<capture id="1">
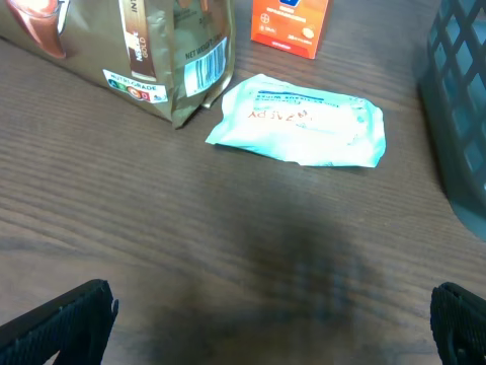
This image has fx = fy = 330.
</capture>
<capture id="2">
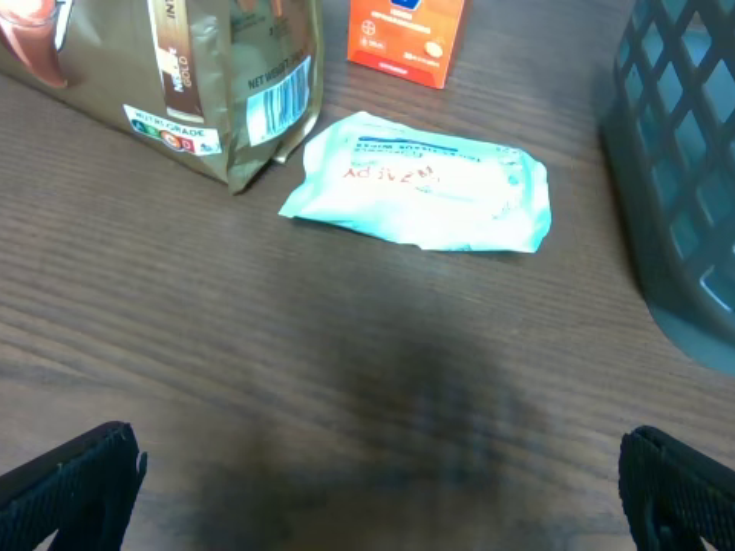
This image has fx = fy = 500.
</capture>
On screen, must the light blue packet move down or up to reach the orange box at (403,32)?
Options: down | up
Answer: up
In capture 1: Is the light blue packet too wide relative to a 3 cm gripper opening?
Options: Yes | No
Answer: Yes
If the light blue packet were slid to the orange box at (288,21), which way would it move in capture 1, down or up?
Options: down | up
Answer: up
